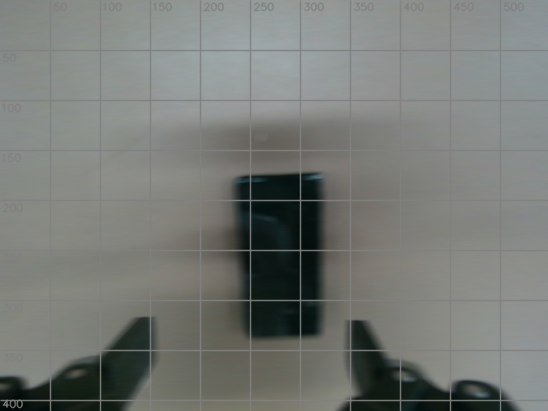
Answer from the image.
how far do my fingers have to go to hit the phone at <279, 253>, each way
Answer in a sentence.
The fingertips will meet the phone at <279, 253> after a gripper-frame move of 15 millimeters right, 5 millimeters up and 122 millimeters forward.

